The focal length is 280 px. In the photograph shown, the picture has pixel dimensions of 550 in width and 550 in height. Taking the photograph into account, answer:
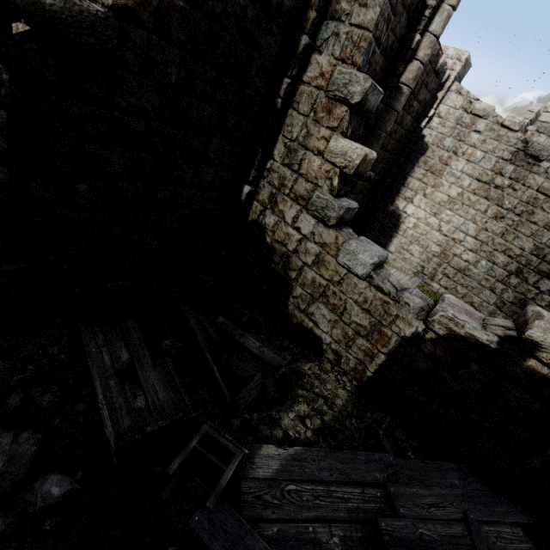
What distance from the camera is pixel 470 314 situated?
4.47 m

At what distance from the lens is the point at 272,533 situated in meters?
2.83

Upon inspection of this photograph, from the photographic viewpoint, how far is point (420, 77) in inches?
368

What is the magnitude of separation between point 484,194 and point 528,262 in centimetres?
309

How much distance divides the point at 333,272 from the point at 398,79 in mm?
6425

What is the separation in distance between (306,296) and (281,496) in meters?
3.42

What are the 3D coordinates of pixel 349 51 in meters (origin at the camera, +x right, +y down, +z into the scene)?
(1.22, -3.67, 4.50)

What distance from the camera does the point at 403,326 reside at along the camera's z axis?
4746mm

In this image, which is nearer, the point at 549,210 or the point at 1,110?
the point at 1,110

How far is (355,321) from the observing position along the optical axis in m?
5.25

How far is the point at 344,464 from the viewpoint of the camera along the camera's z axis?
3.70 meters

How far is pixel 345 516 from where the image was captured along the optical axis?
3.21m

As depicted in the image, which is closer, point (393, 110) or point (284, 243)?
point (284, 243)

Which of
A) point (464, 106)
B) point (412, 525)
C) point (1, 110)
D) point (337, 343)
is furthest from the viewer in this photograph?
point (464, 106)

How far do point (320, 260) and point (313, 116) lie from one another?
266cm

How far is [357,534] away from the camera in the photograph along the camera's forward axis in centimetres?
309

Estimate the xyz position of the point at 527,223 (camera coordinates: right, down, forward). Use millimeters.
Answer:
(9552, -1969, 10414)

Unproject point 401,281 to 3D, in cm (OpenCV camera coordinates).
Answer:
(430, 22, 934)

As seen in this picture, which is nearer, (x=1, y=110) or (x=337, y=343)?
(x=1, y=110)

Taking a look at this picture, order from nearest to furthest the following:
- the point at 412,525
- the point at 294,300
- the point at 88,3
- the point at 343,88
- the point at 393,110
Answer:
the point at 88,3 < the point at 412,525 < the point at 343,88 < the point at 294,300 < the point at 393,110

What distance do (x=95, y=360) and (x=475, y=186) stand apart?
1368 centimetres

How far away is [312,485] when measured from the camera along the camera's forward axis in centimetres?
336

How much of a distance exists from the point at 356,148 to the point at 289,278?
2.80 metres
